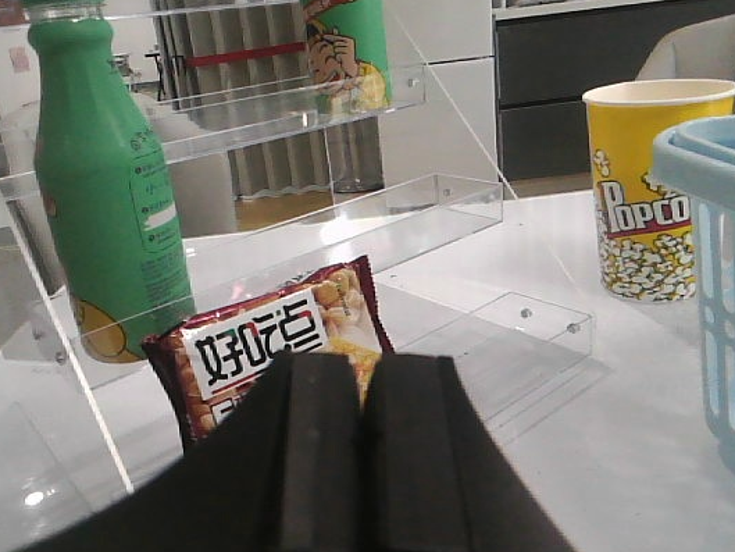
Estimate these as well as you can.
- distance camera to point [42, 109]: 35 cm.
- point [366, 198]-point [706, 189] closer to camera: Point [706, 189].
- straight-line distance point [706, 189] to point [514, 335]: 28 cm.
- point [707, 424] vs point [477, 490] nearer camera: Point [477, 490].
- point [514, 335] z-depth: 58 cm.
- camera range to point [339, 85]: 51 cm.
